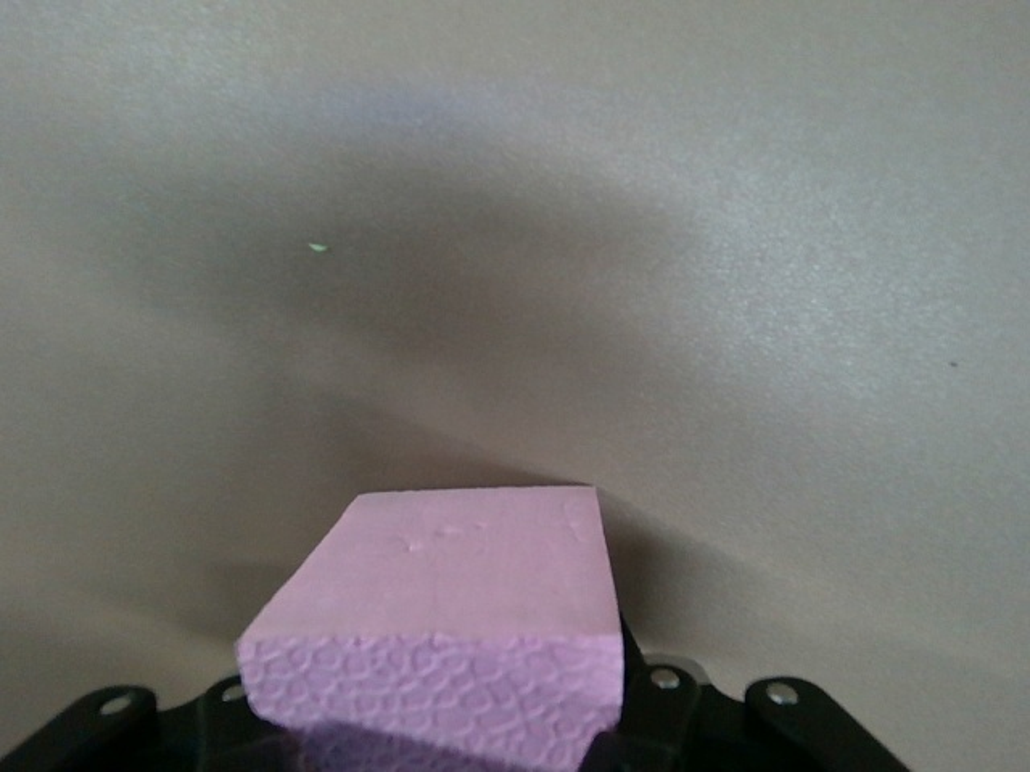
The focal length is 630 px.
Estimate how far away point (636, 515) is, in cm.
14.7
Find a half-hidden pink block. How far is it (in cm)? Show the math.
Pixel: (444, 626)
Edges: (241, 639), (618, 627)
Apparent size = sqrt((618 - 241)^2 + (639 - 627)^2) = 377 px
Actual size ≈ 5.7 cm
Distance = focal length * actual size / apparent size = 630 * 5.7 / 377 = 9.5 cm
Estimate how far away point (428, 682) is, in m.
0.094
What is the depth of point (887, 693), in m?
0.151
